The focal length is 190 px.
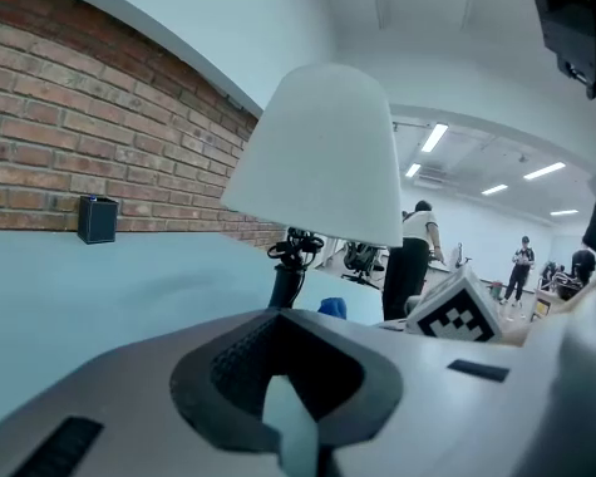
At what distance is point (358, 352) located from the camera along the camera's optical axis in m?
0.07

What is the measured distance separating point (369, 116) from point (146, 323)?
1.319 feet

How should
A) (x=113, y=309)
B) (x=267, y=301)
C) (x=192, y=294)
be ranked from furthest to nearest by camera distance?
(x=267, y=301) > (x=192, y=294) > (x=113, y=309)

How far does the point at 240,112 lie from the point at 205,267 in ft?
2.75

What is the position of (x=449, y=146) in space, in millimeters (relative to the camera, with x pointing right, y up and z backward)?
(3426, 1915, -3340)

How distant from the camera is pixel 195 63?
1.508 ft

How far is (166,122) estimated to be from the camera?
0.53m

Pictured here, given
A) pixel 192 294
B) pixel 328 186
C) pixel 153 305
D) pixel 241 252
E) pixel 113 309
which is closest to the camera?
pixel 328 186

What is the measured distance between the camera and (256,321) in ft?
0.31

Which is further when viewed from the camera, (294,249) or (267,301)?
(267,301)

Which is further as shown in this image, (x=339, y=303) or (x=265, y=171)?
(x=339, y=303)

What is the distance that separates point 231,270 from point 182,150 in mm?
538

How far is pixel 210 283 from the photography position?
43.3cm

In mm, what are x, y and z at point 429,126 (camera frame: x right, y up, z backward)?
(2588, 2051, -2897)

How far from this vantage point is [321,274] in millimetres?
734

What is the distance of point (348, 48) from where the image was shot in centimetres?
148.6

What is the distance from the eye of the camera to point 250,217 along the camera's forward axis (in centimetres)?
121.9

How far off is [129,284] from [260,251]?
550 millimetres

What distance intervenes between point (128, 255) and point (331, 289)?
0.61 m

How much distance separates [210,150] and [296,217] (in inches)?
33.33

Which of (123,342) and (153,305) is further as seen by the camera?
(153,305)

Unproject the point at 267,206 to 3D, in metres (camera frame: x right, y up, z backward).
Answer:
(-0.022, 0.024, -0.138)

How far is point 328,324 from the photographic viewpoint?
9.4 cm
